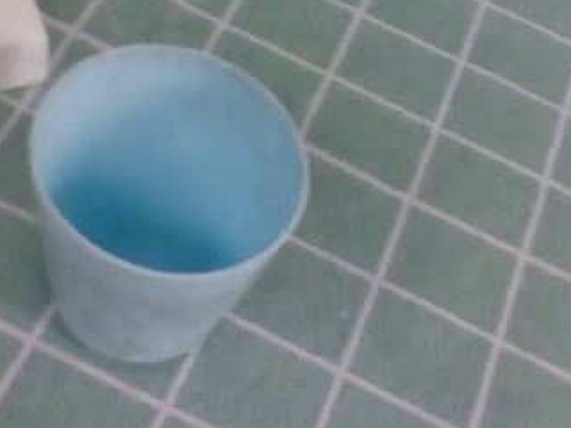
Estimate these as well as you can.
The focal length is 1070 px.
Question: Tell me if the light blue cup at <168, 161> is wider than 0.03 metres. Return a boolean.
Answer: true

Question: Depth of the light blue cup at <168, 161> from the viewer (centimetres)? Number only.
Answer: 35.6

